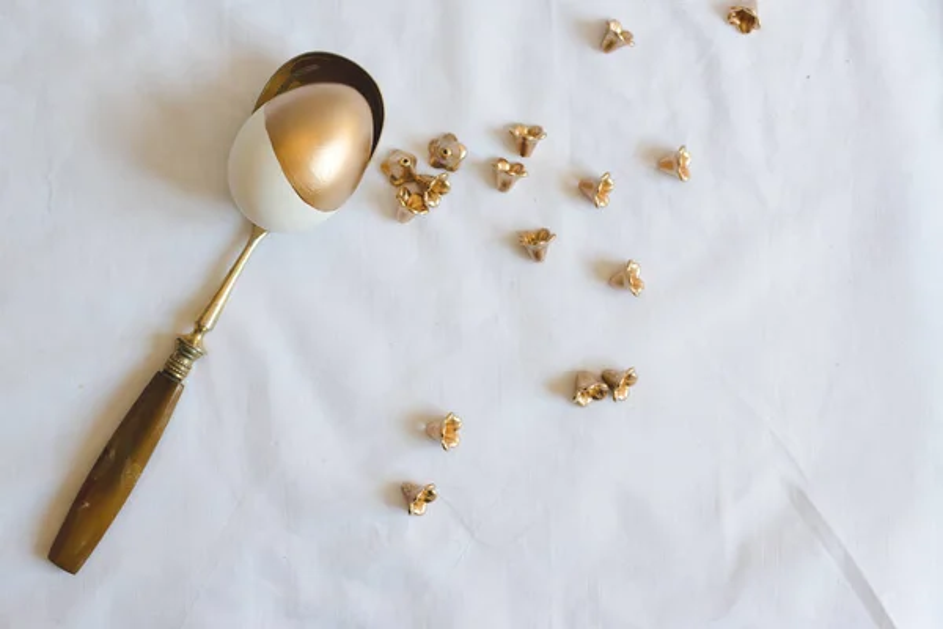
The egg seen at (x=300, y=156) lies at roughly 45.2cm from the camera.
The surface at (x=222, y=62) has a depth from the camera of 48.3cm.
In camera coordinates, the large serving spoon seen at (x=271, y=194) has a depth of 45.5cm.
